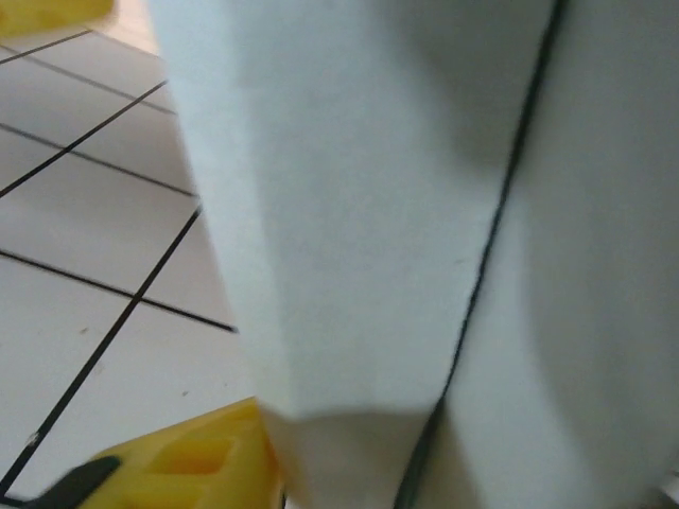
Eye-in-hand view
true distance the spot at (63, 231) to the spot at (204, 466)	8.6 inches
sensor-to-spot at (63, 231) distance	9.3 inches
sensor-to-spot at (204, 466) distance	2.8 inches
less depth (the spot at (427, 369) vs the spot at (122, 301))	The spot at (427, 369)
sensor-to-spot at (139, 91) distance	14.7 inches
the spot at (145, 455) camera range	2.6 inches
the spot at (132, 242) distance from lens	9.8 inches
